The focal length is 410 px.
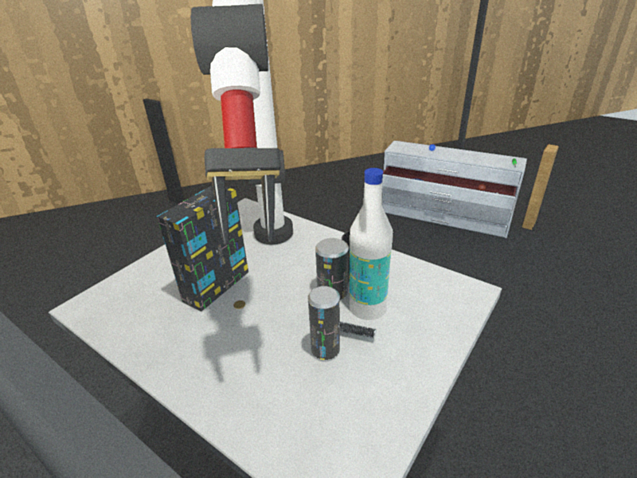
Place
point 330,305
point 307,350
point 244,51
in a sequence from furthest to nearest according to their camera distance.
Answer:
point 307,350 > point 330,305 > point 244,51

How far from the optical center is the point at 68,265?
93.83 inches

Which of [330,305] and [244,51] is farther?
[330,305]

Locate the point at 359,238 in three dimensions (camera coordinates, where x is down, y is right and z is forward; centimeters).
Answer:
(-0.1, 7.1, 71.8)

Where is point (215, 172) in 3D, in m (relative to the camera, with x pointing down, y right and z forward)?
(-0.080, -0.124, 0.499)

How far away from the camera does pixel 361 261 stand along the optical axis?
0.741 metres

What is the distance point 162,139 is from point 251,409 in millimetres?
2386

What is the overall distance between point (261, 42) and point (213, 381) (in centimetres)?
53.7

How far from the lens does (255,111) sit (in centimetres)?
87.7

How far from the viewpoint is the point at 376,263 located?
737 millimetres

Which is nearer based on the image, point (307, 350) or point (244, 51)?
point (244, 51)

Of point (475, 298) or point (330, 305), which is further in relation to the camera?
point (475, 298)

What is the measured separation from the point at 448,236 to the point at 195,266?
1.985 m

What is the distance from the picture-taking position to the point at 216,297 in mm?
878

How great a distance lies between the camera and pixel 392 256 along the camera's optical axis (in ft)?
3.230

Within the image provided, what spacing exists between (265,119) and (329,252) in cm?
32.5

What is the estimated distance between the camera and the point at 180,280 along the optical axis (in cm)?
83.2

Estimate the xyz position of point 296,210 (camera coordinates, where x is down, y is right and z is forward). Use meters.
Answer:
(-0.193, -0.149, 2.815)

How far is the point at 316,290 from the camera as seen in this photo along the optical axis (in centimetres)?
69.2

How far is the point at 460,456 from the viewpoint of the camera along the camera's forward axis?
1.400 m

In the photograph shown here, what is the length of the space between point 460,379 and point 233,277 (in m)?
1.162

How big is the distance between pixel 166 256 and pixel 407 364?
0.630 metres

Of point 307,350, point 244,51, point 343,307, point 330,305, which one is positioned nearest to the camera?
point 244,51
